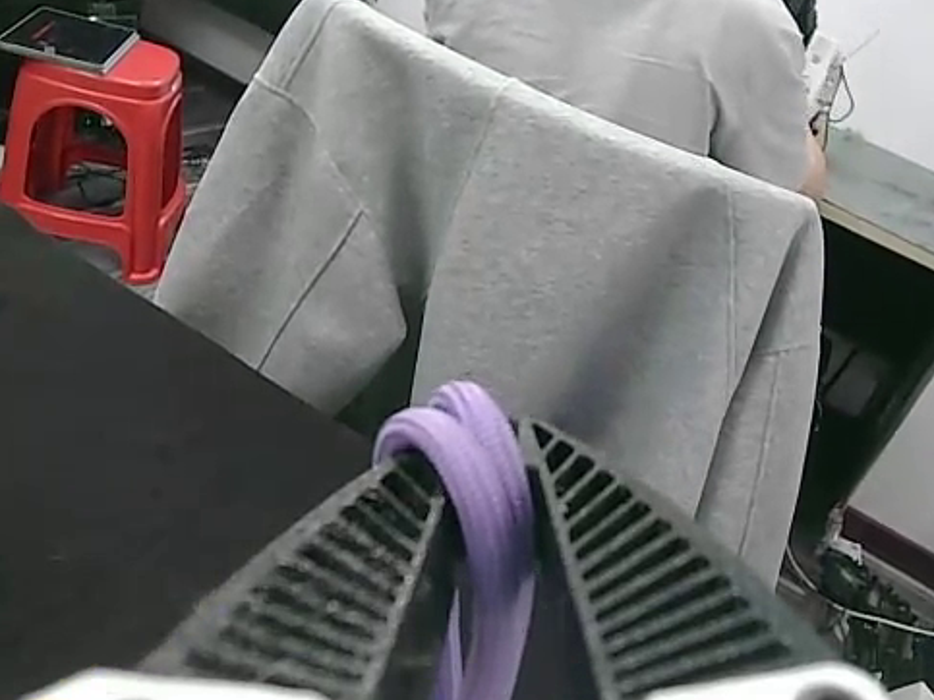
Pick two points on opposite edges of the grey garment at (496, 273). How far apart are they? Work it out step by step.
Real size ≈ 55.7 cm
Edge pixels: (217, 151), (808, 411)
Apparent size = sqrt((808 - 217)^2 + (411 - 151)^2) = 646 px
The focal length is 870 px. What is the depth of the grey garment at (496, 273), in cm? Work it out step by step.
Distance from the camera = focal length * real size / apparent size = 870 * 55.7 / 646 = 75.0 cm
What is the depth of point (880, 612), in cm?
162.4
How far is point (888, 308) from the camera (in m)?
1.72
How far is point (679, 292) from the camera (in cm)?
69.3
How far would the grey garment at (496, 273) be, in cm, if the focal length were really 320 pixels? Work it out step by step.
Distance from the camera = focal length * real size / apparent size = 320 * 55.7 / 646 = 27.6 cm
